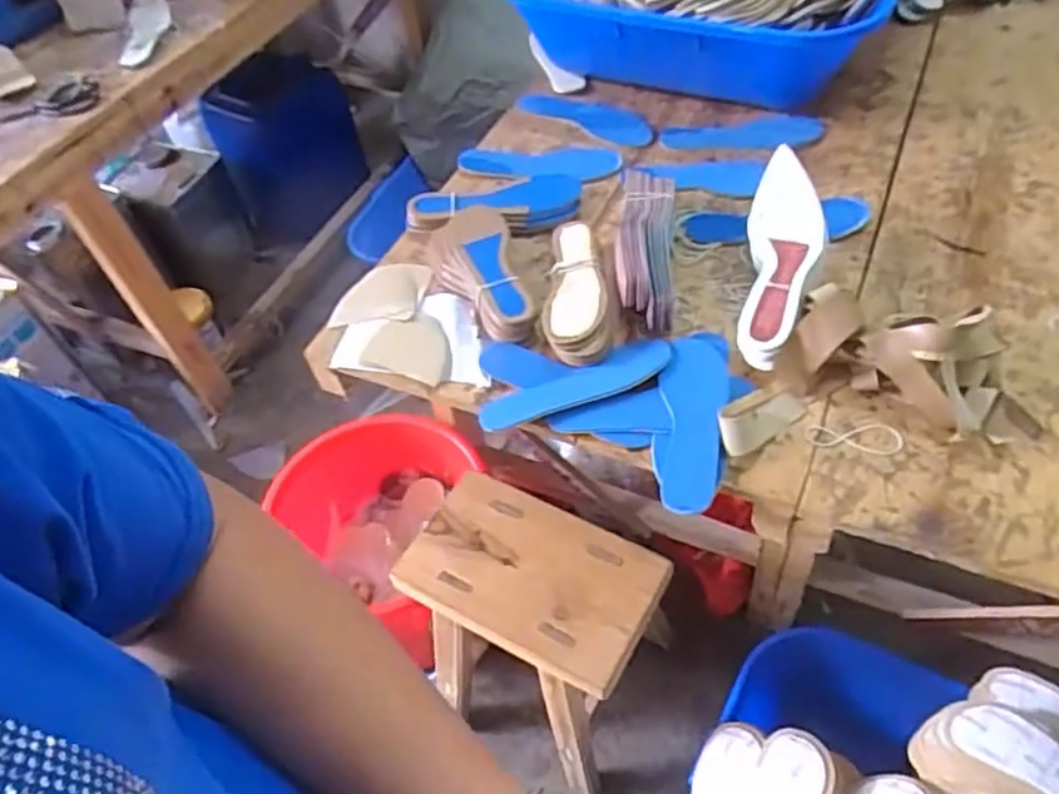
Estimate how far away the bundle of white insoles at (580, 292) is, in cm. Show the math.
Opposite edges: (573, 221), (576, 365)
Actual size ~ 17.4 cm
Apparent size = sqrt((576 - 573)**2 + (365 - 221)**2) = 144 px
Focal length ~ 780 px
Distance from the camera = focal length * actual size / apparent size = 780 * 17.4 / 144 = 94.2 cm
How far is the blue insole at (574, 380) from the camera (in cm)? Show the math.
Opposite edges: (483, 366), (669, 362)
Actual size ~ 20.6 cm
Apparent size = sqrt((669 - 483)**2 + (366 - 362)**2) = 186 px
Distance from the camera = focal length * actual size / apparent size = 780 * 20.6 / 186 = 86.4 cm
